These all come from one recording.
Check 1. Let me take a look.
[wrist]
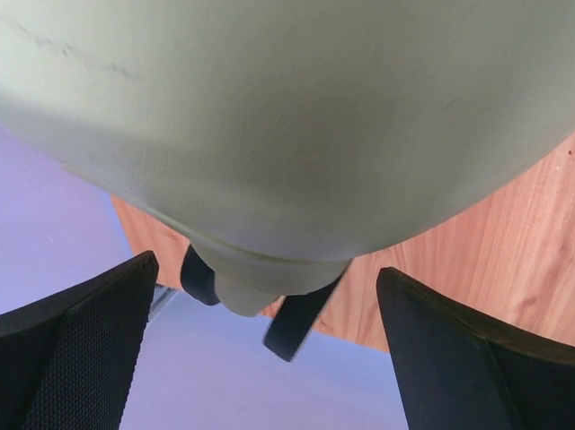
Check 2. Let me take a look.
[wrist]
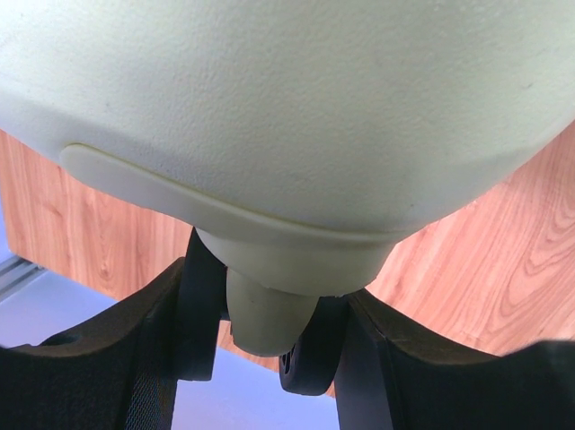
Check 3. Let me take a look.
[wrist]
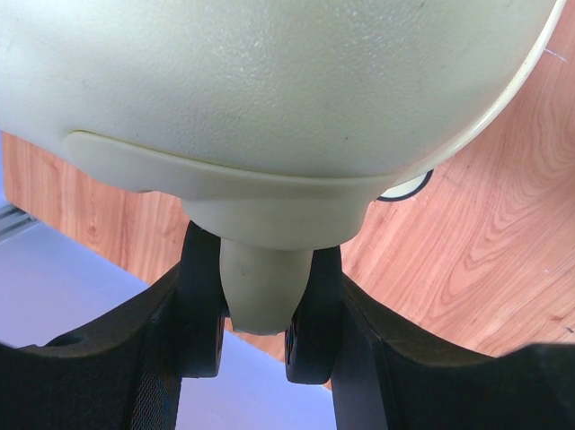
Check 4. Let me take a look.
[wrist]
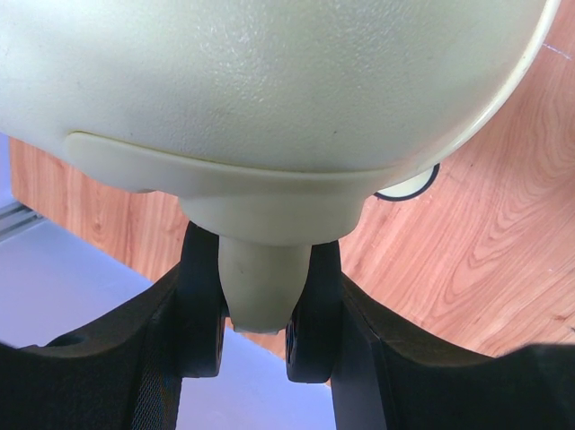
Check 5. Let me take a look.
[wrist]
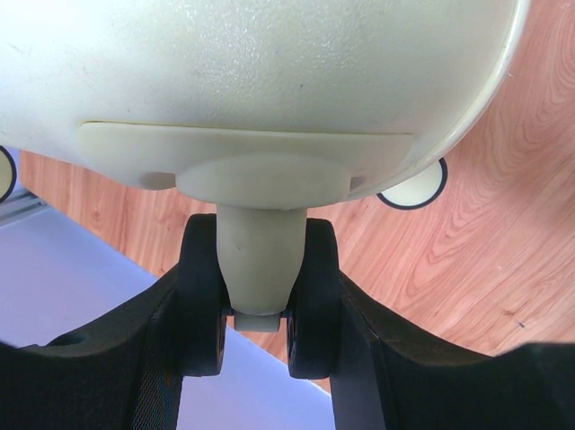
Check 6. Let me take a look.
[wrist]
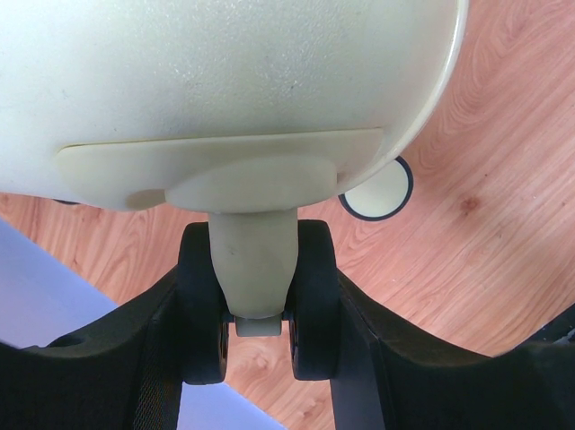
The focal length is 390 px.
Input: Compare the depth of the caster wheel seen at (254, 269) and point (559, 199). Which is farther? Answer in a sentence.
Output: Point (559, 199) is the more distant one.
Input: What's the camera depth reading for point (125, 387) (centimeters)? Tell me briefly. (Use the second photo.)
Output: Approximately 7.3 centimetres.
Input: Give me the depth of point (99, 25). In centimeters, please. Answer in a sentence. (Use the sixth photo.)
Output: The depth is 5.9 centimetres.
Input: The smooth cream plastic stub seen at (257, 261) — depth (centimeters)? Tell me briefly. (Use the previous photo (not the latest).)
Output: About 9.6 centimetres.
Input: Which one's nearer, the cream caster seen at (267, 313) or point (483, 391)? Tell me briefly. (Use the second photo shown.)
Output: Closer: point (483, 391)
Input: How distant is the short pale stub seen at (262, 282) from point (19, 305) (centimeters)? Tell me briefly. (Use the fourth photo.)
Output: Roughly 48.9 centimetres in a straight line.
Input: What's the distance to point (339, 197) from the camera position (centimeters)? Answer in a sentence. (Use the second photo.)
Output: I'd say 6.6 centimetres.
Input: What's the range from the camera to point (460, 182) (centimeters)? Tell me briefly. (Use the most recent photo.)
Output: 31.6 centimetres or so.
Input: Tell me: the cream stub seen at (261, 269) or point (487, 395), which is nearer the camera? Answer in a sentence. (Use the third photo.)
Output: Point (487, 395) sits closer.
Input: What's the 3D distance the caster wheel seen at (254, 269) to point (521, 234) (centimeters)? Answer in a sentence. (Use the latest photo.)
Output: I get 29.0 centimetres.
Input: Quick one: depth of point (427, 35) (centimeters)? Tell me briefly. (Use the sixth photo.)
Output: Close to 7.1 centimetres.
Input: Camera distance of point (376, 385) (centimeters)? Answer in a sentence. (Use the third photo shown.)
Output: The depth is 7.2 centimetres.
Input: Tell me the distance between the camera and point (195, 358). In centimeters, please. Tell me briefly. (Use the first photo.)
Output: 48.1 centimetres from the camera.
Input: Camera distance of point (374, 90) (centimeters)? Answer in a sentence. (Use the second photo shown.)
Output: Point (374, 90) sits about 5.6 centimetres away.
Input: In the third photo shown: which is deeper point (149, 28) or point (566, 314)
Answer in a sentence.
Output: I'd go with point (566, 314).
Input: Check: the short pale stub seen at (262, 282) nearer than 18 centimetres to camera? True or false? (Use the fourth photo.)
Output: true
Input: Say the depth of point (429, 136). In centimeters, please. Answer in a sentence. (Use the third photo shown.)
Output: It's about 6.4 centimetres away.
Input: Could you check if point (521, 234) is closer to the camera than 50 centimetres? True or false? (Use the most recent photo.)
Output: true
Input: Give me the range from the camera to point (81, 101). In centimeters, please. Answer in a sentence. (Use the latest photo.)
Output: The camera is 6.6 centimetres from point (81, 101).
